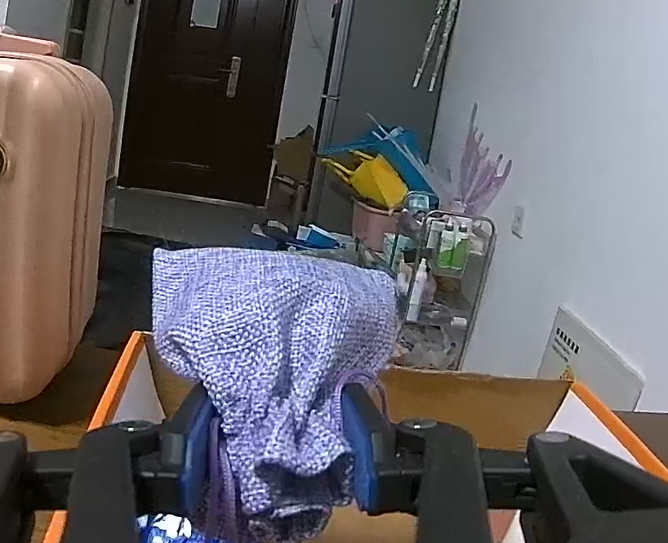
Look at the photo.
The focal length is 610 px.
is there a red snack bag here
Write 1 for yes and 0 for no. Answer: 0
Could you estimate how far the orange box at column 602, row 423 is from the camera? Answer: It's roughly 39.9 cm from the lens.
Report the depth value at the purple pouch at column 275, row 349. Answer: 15.1 cm.
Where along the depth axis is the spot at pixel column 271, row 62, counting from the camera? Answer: About 446.8 cm.
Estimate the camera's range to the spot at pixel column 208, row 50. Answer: Its depth is about 438.3 cm.
